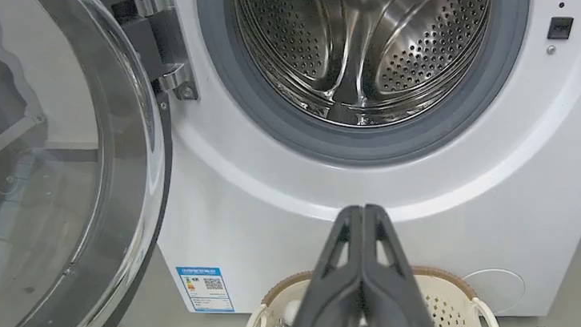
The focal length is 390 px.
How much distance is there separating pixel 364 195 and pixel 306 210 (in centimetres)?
8.2

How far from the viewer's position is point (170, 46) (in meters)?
0.459

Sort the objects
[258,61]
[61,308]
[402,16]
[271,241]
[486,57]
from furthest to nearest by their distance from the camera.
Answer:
1. [402,16]
2. [271,241]
3. [258,61]
4. [486,57]
5. [61,308]

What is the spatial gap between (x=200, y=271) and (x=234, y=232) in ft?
0.349

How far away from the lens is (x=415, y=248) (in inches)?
20.58

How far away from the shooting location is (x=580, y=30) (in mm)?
355

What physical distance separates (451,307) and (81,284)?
0.441 meters

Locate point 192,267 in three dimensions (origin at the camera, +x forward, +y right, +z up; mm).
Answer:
(626, -147, -160)

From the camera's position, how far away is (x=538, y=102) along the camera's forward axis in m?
0.403

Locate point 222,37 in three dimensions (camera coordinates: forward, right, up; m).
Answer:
(0.448, -0.070, 0.133)

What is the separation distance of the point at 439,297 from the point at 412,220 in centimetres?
13.2

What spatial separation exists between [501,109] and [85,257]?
43.8cm

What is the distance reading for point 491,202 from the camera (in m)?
0.460

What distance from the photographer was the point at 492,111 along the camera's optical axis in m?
0.422

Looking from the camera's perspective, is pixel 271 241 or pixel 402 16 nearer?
pixel 271 241

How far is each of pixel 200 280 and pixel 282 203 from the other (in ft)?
0.695

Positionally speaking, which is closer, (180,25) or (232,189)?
(180,25)

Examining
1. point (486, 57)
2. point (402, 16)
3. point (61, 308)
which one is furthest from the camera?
point (402, 16)

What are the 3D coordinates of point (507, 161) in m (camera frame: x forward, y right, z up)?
(0.440, 0.264, 0.004)

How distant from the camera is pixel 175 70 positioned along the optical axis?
46.2 cm

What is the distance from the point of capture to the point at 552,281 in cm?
51.3

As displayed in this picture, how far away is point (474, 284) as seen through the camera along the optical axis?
540 millimetres

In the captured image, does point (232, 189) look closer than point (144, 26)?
No
